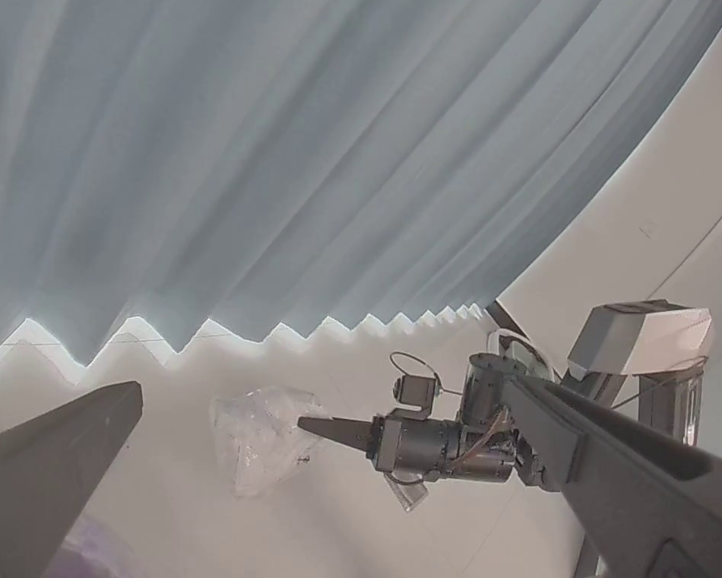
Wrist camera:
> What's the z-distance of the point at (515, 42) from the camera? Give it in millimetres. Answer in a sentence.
In this image, the depth of the point at (515, 42) is roughly 607 mm.
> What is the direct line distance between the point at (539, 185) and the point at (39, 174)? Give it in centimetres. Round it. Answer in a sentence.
Between the point at (539, 185) and the point at (39, 174), the distance is 134 cm.
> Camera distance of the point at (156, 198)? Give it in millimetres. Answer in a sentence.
Looking through the camera, the point at (156, 198) is about 452 mm away.
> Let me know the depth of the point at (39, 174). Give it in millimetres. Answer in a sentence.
Relative to the camera, the point at (39, 174) sits at a depth of 349 mm.
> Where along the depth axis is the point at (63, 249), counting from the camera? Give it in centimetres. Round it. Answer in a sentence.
The distance from the camera to the point at (63, 249) is 52 cm.
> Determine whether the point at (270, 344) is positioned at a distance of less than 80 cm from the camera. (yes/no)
no
